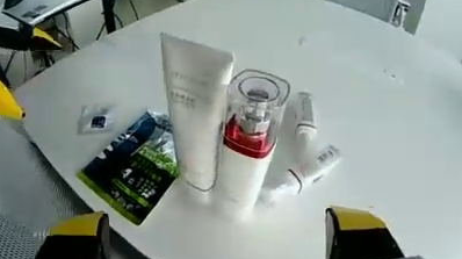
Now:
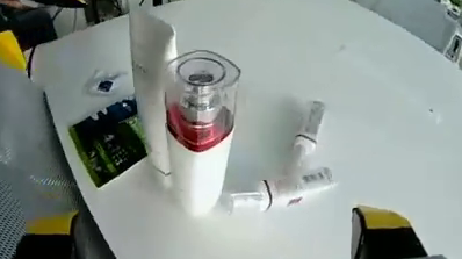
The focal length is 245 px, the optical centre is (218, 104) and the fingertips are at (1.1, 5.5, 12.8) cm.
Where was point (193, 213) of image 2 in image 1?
[241, 215]
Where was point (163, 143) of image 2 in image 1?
[208, 161]
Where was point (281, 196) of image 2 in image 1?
[307, 178]
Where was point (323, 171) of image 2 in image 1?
[330, 149]
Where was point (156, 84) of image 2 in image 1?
[208, 108]
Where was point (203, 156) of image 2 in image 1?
[264, 160]
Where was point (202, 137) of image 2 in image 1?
[265, 144]
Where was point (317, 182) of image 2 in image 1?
[329, 160]
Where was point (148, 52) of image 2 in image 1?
[194, 80]
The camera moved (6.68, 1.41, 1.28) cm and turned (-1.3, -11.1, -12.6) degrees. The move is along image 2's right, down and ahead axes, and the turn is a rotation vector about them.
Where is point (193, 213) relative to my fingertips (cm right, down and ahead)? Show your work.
In image 1: (241, 215)
Lens distortion: small
With the camera's turn undone = (241, 215) rotated by (1.3, 11.1, 12.6) degrees = (264, 219)
Shift in x = 264 - 193 = 71 px
Pixels from centre = 264 - 218 = 46 px
Depth = (focal length * move right - pixels from centre * move ahead) / shift = (245 * 6.68 - 46 * 1.28) / 71 = (1636.6 - 58.88) / 71 = 1577.72 / 71 = 22.2 cm
Right of the camera: about -2.5 cm
Down from the camera: about 10.7 cm
From the fingertips = (right, down, depth) - fingertips = (-2.5, 10.7, 22.2) - (1.1, 5.5, 12.8) = (-3.6, 5.2, 9.4) cm
Between the fingers? no
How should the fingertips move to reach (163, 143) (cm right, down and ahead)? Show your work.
In image 1: (208, 161)
Lens distortion: small
With the camera's turn undone = (208, 161) rotated by (1.3, 11.1, 12.6) degrees = (244, 157)
Shift in x = 244 - 163 = 81 px
Pixels from centre = 244 - 218 = 26 px
Depth = (focal length * move right - pixels from centre * move ahead) / shift = (245 * 6.68 - 26 * 1.28) / 81 = (1636.6 - 33.28) / 81 = 1603.32 / 81 = 19.8 cm
Right of the camera: about -4.7 cm
Down from the camera: about 3.3 cm
From the fingertips = (right, down, depth) - fingertips = (-4.7, 3.3, 19.8) - (1.1, 5.5, 12.8) = (-5.8, -2.2, 7.0) cm
Between the fingers? no
